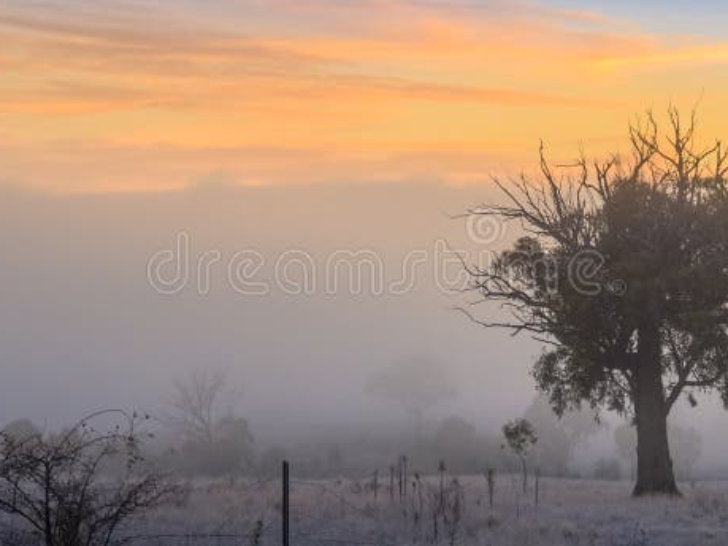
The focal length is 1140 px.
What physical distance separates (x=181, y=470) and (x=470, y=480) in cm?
2326

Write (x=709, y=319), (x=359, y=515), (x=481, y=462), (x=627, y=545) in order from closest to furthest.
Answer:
1. (x=627, y=545)
2. (x=359, y=515)
3. (x=709, y=319)
4. (x=481, y=462)

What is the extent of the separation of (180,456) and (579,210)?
4260 cm

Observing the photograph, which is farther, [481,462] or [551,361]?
[481,462]

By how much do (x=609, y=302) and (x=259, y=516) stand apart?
468 inches

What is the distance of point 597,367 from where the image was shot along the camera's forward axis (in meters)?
31.8

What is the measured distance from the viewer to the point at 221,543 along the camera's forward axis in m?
19.6

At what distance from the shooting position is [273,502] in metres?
26.6

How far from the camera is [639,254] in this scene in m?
30.0

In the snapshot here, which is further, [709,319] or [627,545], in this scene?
[709,319]

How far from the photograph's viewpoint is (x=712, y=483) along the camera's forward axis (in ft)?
142

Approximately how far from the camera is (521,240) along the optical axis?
1266 inches

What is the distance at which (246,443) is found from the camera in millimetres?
75097

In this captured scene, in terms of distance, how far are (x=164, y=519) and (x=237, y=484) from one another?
11.5m

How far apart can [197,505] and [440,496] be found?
18.7 ft

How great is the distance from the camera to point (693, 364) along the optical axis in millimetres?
31582

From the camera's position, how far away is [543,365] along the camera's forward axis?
33.2 metres

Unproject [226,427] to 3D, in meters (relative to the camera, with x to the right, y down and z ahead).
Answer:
(-9.53, 10.70, 79.57)

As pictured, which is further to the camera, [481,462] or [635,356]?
[481,462]

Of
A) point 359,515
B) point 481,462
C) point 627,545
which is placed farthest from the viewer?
point 481,462

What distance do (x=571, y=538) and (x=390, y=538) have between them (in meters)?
3.17

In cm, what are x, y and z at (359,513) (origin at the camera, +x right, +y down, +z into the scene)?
(-10, 508, 2429)

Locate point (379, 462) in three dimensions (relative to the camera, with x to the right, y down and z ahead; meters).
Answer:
(1.05, 12.45, 75.38)
